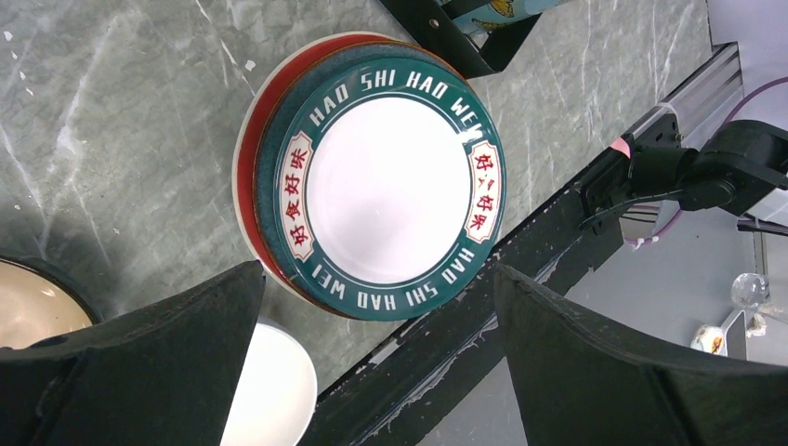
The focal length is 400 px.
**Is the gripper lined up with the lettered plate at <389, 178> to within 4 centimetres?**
nope

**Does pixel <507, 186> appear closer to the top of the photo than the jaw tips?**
yep

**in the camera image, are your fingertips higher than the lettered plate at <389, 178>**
nope

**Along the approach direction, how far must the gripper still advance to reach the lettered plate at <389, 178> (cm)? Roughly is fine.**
15 centimetres

